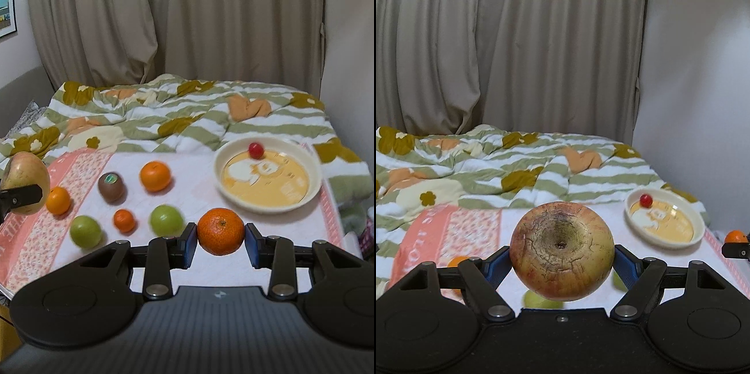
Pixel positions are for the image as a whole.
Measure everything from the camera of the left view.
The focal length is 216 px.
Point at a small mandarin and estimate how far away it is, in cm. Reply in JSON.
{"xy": [220, 231], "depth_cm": 12.7}
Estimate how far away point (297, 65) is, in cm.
131.1
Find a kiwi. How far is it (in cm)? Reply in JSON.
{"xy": [111, 188], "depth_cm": 35.1}
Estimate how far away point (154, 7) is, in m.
1.032
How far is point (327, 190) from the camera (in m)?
0.361
